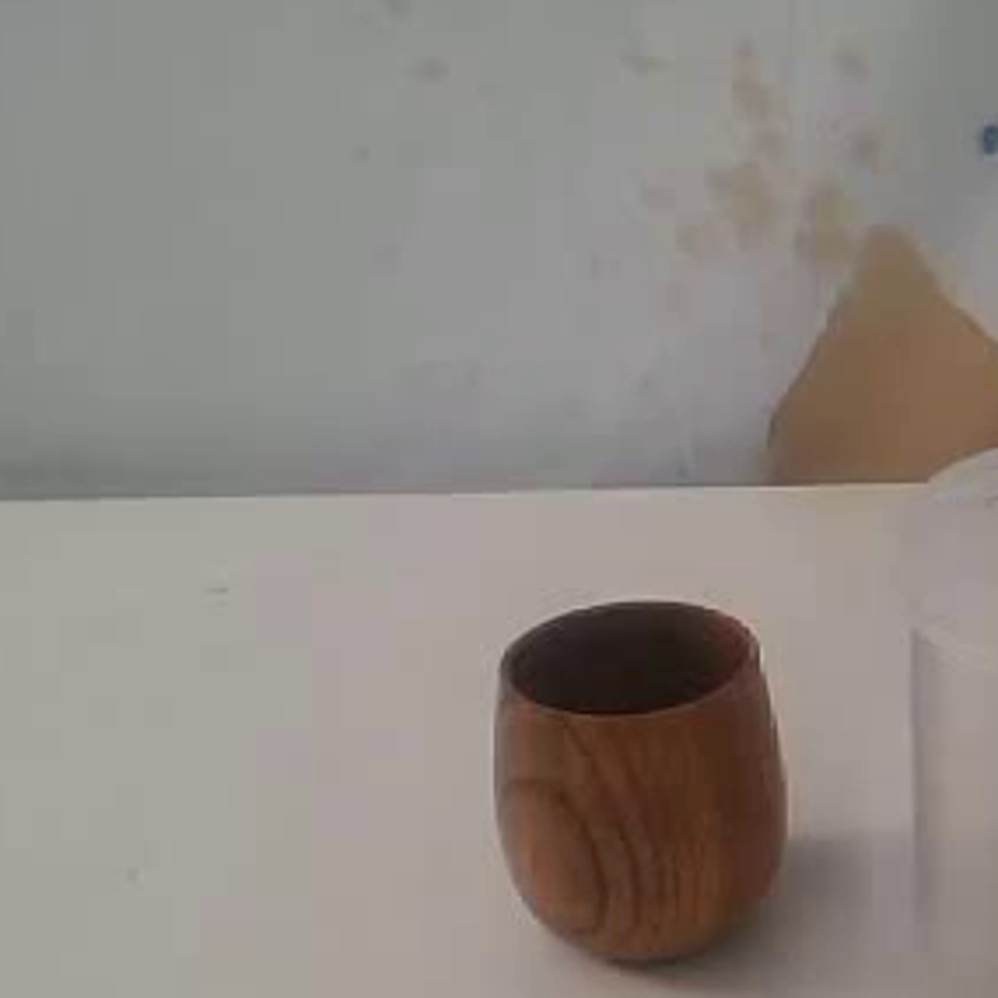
Q: How wide is the wooden cup where the fingers would close on it (centimeters)? Roughly is fine. Answer in a sentence.
A: The wooden cup measures 7 cm across.
